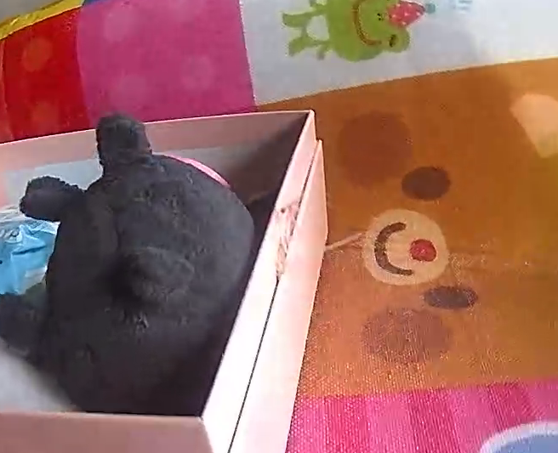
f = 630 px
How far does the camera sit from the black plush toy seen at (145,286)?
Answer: About 159 mm.
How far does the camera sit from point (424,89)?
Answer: About 315 mm.
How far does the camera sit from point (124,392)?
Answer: About 161 mm.
